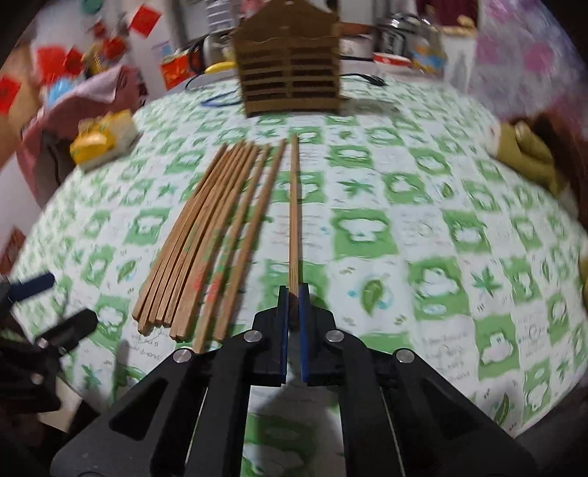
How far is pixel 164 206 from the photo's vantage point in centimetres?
19.1

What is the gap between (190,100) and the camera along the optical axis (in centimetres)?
41.0

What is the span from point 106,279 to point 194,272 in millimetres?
97

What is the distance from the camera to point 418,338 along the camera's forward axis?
105mm

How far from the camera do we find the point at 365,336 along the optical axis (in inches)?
4.37

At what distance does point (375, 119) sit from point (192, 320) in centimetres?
31.0

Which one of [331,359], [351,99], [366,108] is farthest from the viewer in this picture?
[351,99]

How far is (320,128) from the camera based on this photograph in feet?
0.837

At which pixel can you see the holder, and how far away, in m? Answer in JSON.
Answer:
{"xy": [290, 69], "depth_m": 0.244}

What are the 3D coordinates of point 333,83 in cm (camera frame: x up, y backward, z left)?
(20.6, -25.5, -5.3)

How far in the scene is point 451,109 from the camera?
316mm

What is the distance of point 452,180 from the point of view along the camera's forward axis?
7.23 inches

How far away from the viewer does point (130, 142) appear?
0.305 m

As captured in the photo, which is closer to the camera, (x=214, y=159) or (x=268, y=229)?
(x=268, y=229)

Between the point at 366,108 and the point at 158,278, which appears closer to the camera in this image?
the point at 158,278

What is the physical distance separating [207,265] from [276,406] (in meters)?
0.100

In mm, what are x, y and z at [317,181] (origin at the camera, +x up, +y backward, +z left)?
(47, -193, -20)

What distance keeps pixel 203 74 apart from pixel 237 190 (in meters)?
0.625
